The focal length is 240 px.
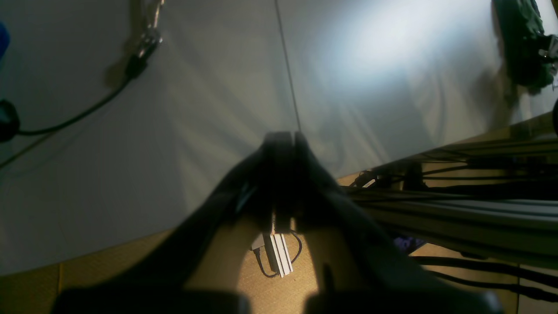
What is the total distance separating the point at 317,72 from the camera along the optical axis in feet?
0.832

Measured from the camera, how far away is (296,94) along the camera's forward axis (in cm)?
24.1

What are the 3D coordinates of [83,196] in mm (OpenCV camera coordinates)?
(-141, 26, 166)

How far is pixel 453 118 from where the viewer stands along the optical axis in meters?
0.360

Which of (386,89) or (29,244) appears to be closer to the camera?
(29,244)

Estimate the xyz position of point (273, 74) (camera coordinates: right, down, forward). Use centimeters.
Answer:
(-1.0, -8.3, 23.0)

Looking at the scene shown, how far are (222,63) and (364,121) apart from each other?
170 millimetres

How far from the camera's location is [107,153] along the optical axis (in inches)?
6.63

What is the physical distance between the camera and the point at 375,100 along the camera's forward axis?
0.288m

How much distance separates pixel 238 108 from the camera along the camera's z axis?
0.215m

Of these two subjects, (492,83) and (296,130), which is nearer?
(296,130)

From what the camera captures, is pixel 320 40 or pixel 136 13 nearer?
pixel 136 13

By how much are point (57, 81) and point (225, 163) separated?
128 mm

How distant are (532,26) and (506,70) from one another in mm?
115

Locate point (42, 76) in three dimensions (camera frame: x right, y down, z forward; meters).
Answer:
(-0.162, -0.056, 0.156)

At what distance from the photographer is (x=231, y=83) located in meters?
0.212

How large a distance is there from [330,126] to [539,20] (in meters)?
0.603

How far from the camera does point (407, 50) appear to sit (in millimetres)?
318

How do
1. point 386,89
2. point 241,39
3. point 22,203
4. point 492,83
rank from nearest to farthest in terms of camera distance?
point 22,203, point 241,39, point 386,89, point 492,83

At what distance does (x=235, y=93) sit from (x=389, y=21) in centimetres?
23.4

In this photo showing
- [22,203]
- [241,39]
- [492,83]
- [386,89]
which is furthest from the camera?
[492,83]

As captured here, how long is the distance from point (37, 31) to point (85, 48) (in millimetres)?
28

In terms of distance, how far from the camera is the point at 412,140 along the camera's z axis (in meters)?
0.317
